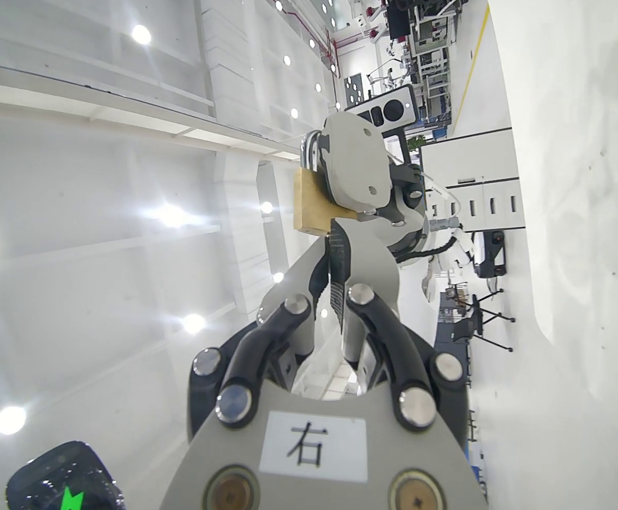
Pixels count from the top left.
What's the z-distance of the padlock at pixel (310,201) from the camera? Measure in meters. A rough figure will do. 0.15 meters, roughly.
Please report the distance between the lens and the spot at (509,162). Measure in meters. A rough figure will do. I'd say 1.59 meters.
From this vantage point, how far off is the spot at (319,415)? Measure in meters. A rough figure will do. The spot at (319,415) sits about 0.07 meters away.
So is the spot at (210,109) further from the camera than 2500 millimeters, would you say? yes
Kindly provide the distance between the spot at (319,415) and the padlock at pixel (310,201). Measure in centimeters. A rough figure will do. Best guess: 11 centimeters.
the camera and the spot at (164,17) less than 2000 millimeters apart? no
